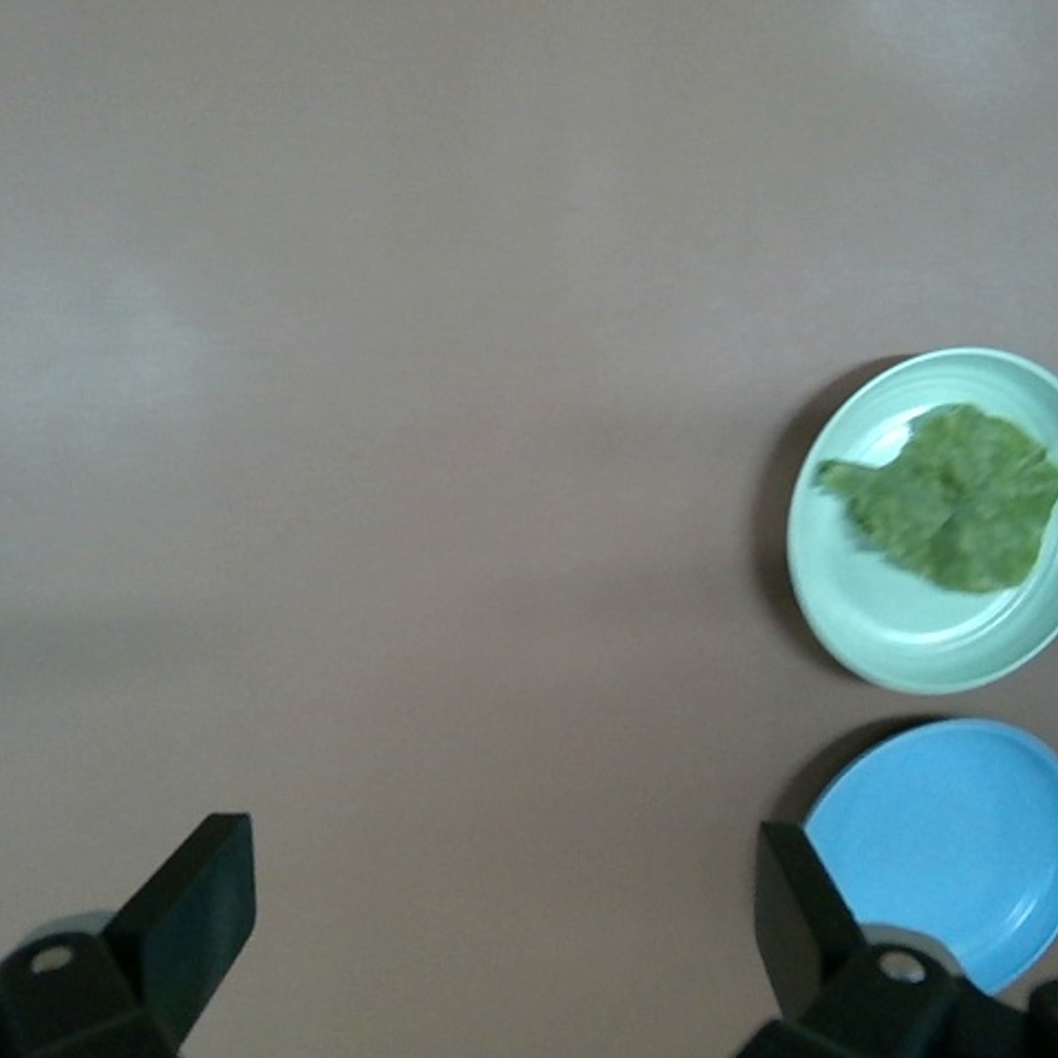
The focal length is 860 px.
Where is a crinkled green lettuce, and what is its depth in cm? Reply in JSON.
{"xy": [957, 508], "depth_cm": 49.1}
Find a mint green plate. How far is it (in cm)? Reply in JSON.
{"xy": [918, 638], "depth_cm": 50.2}
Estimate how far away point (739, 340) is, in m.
0.472
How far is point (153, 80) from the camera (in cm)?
40.9
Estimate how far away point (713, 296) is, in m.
0.465
